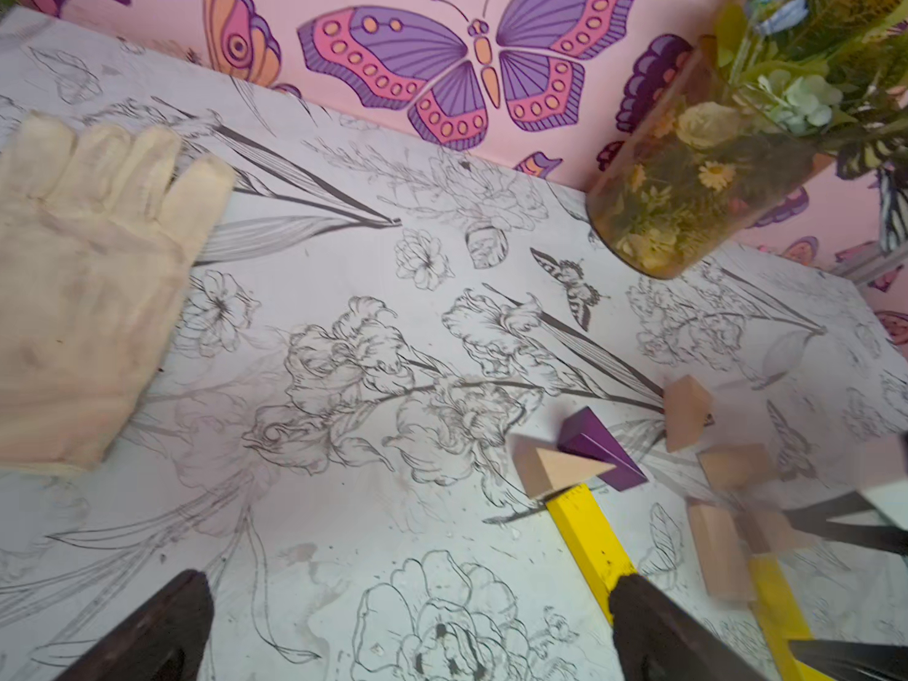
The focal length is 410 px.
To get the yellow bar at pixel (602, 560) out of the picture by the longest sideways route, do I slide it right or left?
left

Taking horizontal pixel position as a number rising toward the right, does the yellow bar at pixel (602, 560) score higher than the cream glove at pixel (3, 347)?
yes

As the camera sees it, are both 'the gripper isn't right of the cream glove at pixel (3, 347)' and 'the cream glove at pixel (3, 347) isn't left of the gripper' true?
no

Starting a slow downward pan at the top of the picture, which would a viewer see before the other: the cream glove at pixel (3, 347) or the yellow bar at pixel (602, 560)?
the cream glove

